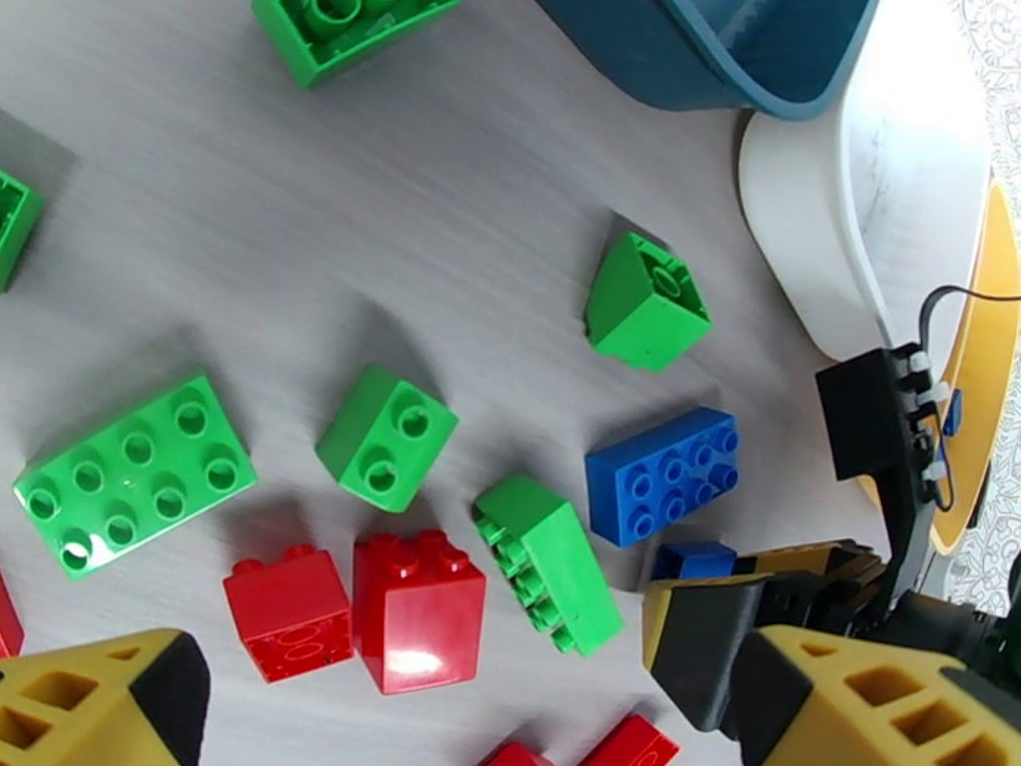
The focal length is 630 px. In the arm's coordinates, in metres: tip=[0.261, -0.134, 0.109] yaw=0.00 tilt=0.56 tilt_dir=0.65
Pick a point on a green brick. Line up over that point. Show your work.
Green brick: at (338, 6)
Spot straight below the gripper: (300, 502)
Gap right in the picture ≈ 0.005 m
Gap up in the picture ≈ 0.144 m
Picture right, in the arm's axes = (cos(yaw), sin(yaw)) = (cos(0.00), sin(0.00)) = (1.000, 0.000)
Picture up, in the arm's axes = (-sin(yaw), cos(yaw)) = (0.000, 1.000)
Move = gap right × picture right + gap up × picture up = 0.005 × (1.000, 0.000) + 0.144 × (0.000, 1.000) = (0.005, 0.144) m
New position = tip + move = (0.261, -0.134) + (0.005, 0.144) = (0.266, 0.010) m
Distance to move = √(0.005² + 0.144²) = 0.144 m
Already lined up (within 0.02 m)? 0.144 ≥ 0.02, so no
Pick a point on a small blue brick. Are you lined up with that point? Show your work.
Small blue brick: at (645, 483)
Spot straight below the gripper: (300, 502)
Gap right in the picture ≈ 0.116 m
Gap up in the picture ≈ -0.003 m
Picture right, in the arm's axes = (cos(yaw), sin(yaw)) = (cos(0.00), sin(0.00)) = (1.000, 0.000)
Picture up, in the arm's axes = (-sin(yaw), cos(yaw)) = (0.000, 1.000)
Move = gap right × picture right + gap up × picture up = 0.116 × (1.000, 0.000) + (-0.003) × (0.000, 1.000) = (0.116, -0.003) m
New position = tip + move = (0.261, -0.134) + (0.116, -0.003) = (0.377, -0.137) m
Distance to move = √(0.116² + (-0.003)²) = 0.116 m
Lined up (within 0.02 m)? 0.116 ≥ 0.02, so no
